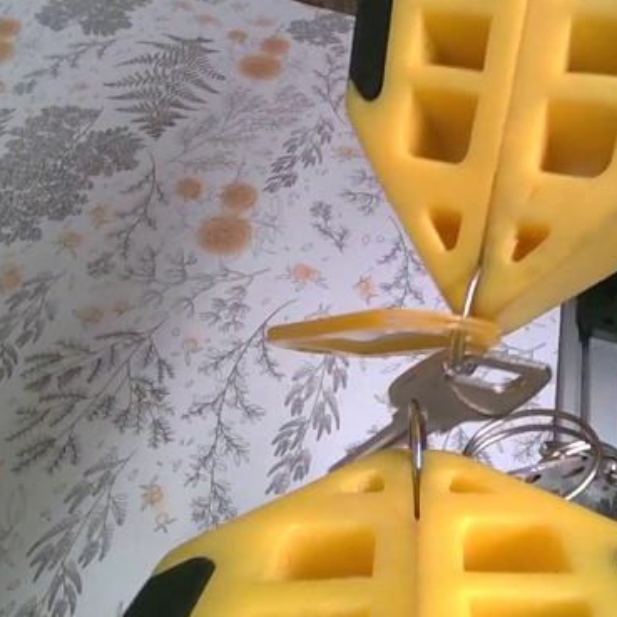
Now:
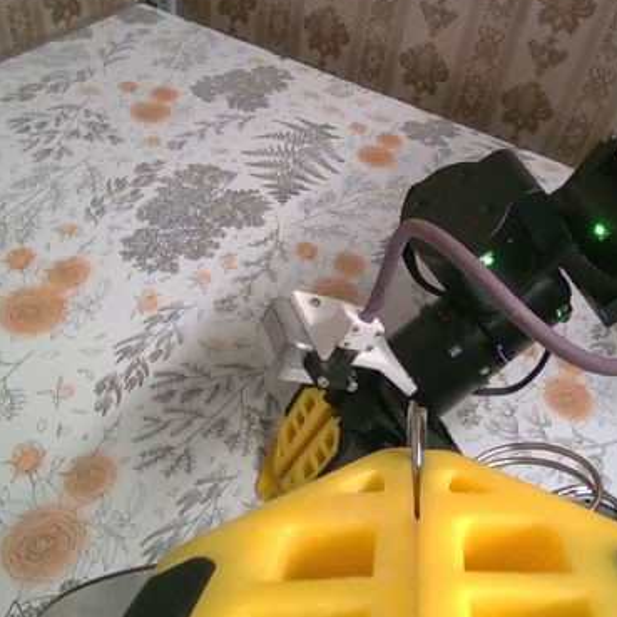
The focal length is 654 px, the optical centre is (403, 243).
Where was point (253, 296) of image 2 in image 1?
[131, 251]
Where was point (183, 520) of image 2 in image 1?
[74, 518]
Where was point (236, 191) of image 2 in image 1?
[101, 132]
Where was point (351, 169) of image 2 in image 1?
[233, 86]
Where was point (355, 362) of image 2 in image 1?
moved
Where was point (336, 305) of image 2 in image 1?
moved
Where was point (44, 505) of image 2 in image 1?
out of view
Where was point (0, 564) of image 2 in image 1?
out of view
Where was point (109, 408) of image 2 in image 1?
out of view
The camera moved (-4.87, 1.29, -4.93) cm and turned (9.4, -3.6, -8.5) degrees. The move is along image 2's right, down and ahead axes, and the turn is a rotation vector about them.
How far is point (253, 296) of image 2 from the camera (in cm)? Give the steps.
In image 1: (131, 251)
Lens distortion: small
Corrected for the turn = (131, 251) rotated by (-9.4, 3.6, 8.5) degrees = (169, 321)
Shift in x = 169 − 253 = -84 px
Pixels from centre = 169 − 403 = -234 px
Depth = (focal length × move right − pixels from centre × move ahead) ÷ shift = (654 × (-4.87) − (-234) × (-4.93)) ÷ (-84) = (-3184.98 − 1153.62) ÷ (-84) = -4338.6 ÷ (-84) = 51.7 cm
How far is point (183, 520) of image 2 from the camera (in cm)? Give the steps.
In image 1: (74, 518)
Lens distortion: small
Corrected for the turn = (74, 518) rotated by (-9.4, 3.6, 8.5) degrees = (54, 589)
Shift in x = 54 − 183 = -129 px
Pixels from centre = 54 − 403 = -349 px
Depth = (focal length × move right − pixels from centre × move ahead) ÷ shift = (654 × (-4.87) − (-349) × (-4.93)) ÷ (-129) = (-3184.98 − 1720.57) ÷ (-129) = -4905.55 ÷ (-129) = 38.0 cm
